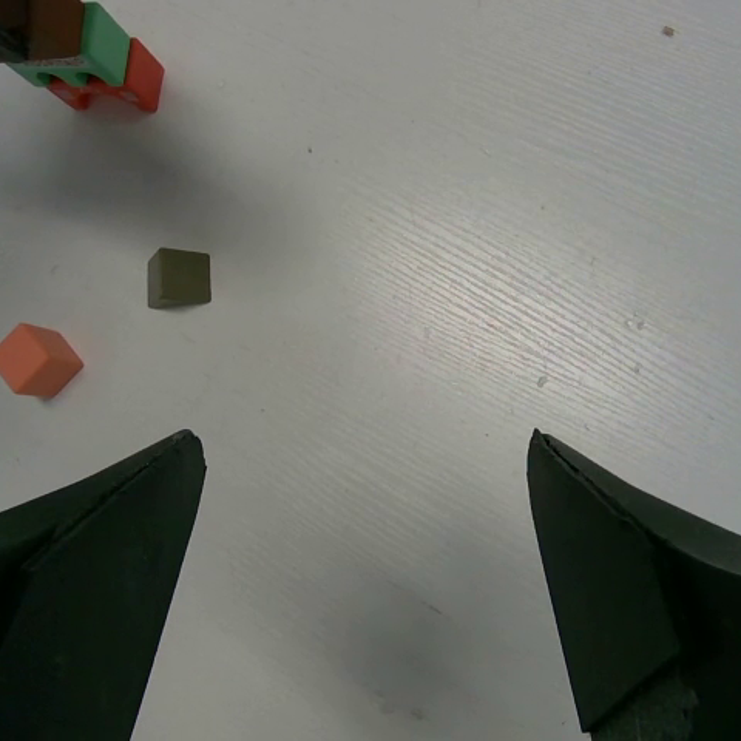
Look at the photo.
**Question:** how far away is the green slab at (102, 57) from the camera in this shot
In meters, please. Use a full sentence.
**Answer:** From where the picture was taken, the green slab at (102, 57) is about 0.320 meters away.

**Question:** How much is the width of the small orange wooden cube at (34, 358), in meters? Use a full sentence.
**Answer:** The span of the small orange wooden cube at (34, 358) from edge to edge is 0.040 meters.

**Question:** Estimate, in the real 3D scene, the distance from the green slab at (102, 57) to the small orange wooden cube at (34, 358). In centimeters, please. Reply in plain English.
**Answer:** Straight-line distance, the green slab at (102, 57) to the small orange wooden cube at (34, 358): 16.7 centimeters.

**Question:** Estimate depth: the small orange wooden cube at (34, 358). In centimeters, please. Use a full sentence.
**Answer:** The estimated depth of the small orange wooden cube at (34, 358) from the camera is 33.3 centimeters.

